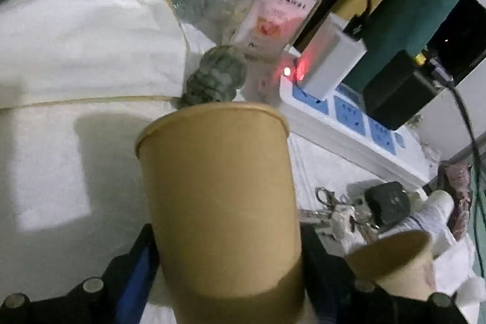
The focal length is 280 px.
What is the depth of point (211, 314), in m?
0.081
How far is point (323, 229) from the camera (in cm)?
18.8
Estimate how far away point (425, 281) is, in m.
0.106
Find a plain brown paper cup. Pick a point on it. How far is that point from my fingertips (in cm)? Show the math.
Where the fingertips would meet: at (225, 231), depth ~ 13.1 cm
Plain brown paper cup: at (215, 164), depth ~ 8.7 cm
Ahead = object depth - fingertip depth = 8.7 - 13.1 = -4.4 cm
Right of the fingertips ~ -0.3 cm
Down from the fingertips ~ -3.3 cm
Distance = sqrt(ahead**2 + right**2 + down**2) = sqrt((-4.4)**2 + (-0.3)**2 + (-3.3)**2) = 5.5 cm
